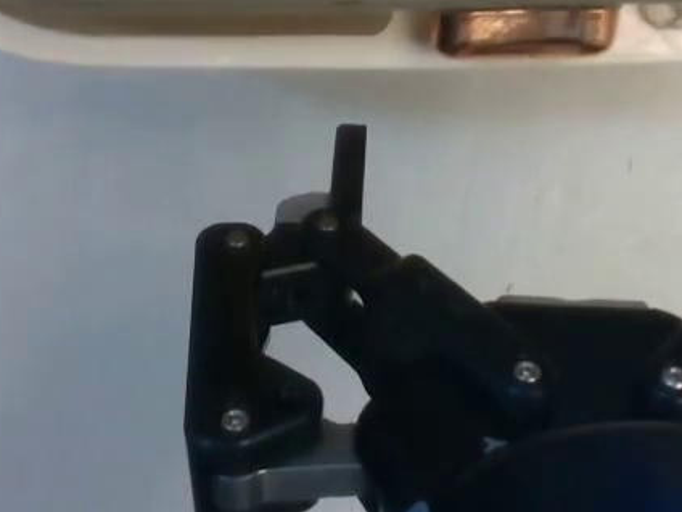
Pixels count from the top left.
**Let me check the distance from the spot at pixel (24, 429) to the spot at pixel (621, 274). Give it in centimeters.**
roughly 27.8 cm

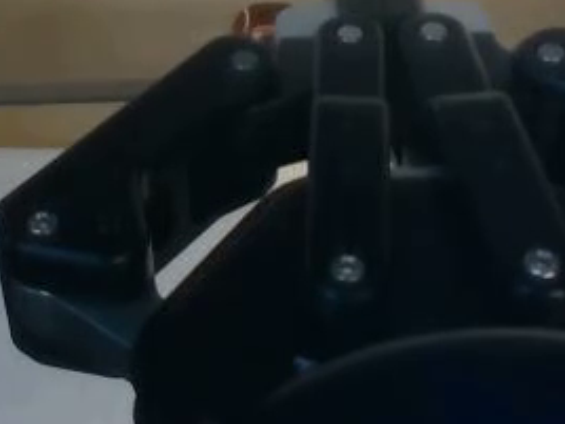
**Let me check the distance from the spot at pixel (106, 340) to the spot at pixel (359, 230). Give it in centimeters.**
roughly 3.9 cm

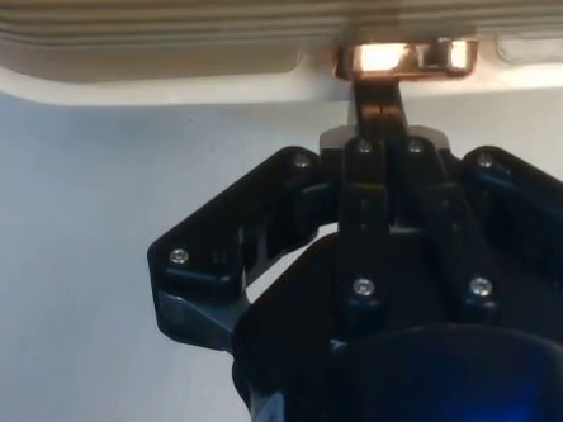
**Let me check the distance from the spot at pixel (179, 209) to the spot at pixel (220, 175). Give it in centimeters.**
roughly 3.2 cm

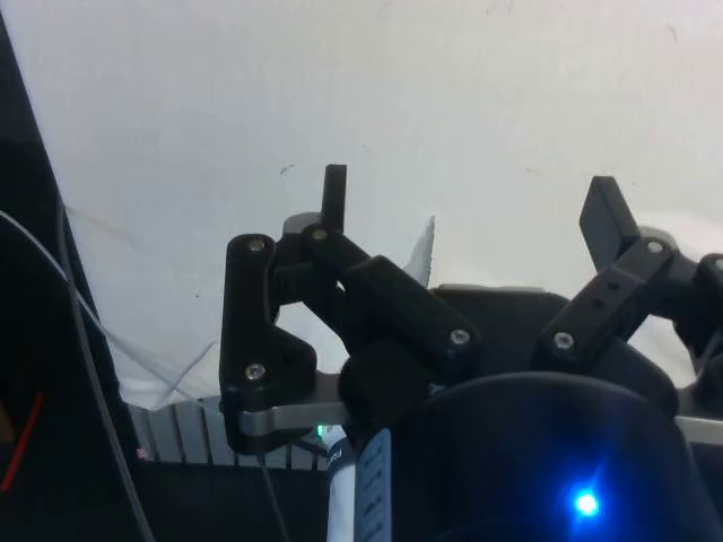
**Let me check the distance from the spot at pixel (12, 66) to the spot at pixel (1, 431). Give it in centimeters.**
roughly 68.2 cm

